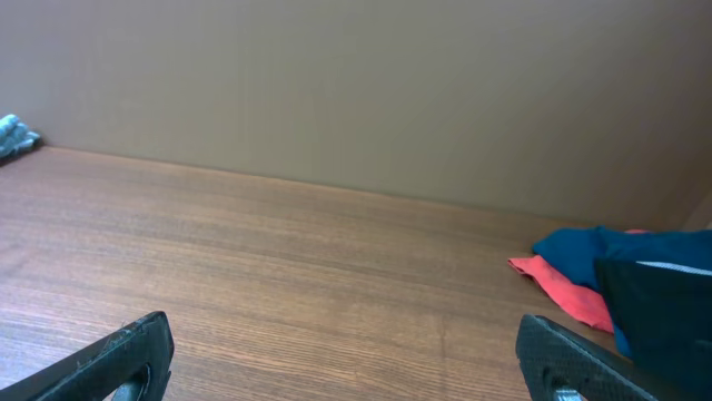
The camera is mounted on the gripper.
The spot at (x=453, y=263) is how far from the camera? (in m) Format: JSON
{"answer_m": 0.456}
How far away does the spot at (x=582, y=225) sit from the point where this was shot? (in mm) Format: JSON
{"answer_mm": 595}
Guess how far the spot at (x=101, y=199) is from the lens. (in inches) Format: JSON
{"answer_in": 20.0}
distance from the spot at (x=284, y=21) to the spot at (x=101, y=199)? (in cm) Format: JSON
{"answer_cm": 36.4}
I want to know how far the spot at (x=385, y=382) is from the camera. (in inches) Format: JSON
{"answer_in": 11.5}
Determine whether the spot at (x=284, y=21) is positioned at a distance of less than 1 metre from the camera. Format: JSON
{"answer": true}
